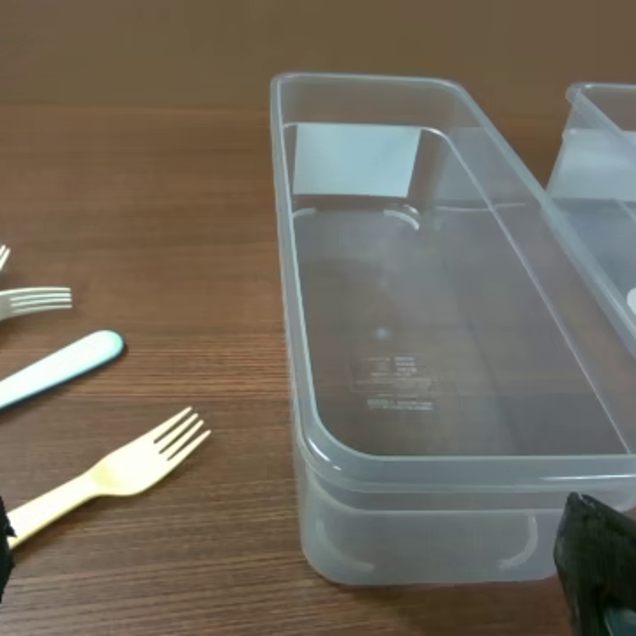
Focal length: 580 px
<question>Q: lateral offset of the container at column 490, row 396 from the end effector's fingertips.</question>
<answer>111 millimeters right</answer>
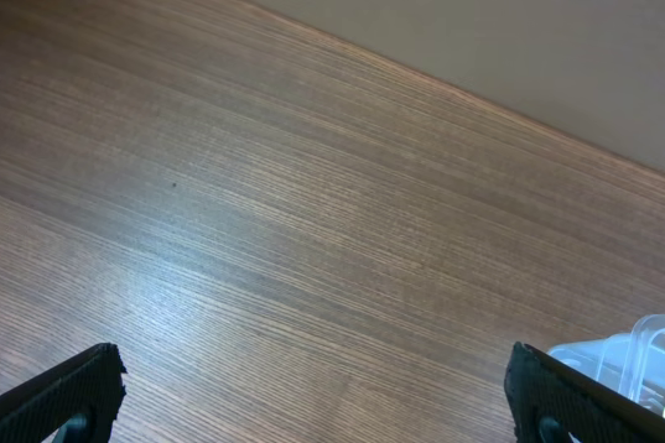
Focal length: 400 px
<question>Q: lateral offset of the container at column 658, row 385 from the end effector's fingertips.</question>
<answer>251 millimeters right</answer>
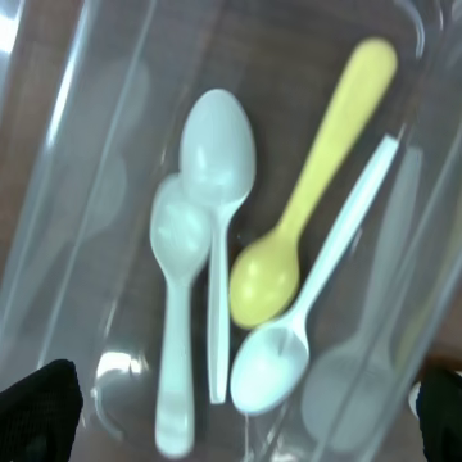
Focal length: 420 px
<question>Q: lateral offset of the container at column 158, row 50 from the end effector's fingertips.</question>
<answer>49 millimeters left</answer>
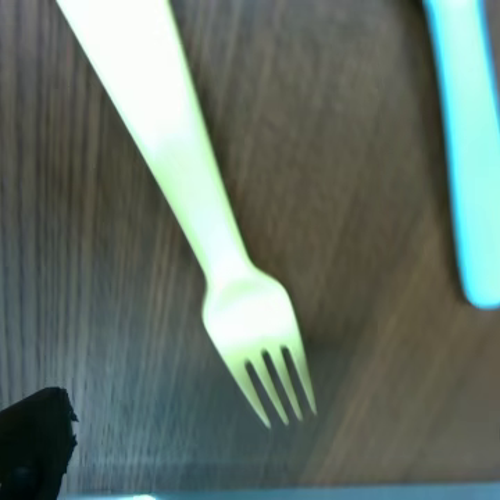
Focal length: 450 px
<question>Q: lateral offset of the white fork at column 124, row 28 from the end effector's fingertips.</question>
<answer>33 millimeters left</answer>
